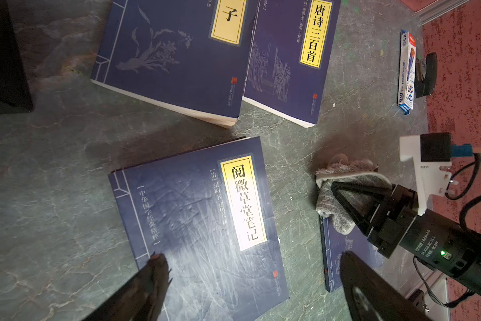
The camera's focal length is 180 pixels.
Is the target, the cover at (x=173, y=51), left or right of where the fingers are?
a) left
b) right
a
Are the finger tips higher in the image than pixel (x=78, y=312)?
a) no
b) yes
b
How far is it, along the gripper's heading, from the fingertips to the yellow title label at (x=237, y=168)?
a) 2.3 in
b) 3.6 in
b
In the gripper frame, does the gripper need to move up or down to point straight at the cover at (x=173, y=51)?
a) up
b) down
a
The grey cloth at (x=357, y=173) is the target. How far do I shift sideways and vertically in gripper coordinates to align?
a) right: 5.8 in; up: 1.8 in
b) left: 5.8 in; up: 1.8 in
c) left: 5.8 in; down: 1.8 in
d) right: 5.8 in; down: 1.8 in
d
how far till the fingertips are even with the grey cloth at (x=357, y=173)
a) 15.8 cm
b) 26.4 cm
a
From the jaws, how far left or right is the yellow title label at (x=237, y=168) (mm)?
Left: 16 mm
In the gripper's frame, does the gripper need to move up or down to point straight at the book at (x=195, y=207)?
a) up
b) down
b
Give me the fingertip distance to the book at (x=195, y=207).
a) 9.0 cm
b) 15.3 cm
a
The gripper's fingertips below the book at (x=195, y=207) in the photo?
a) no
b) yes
b
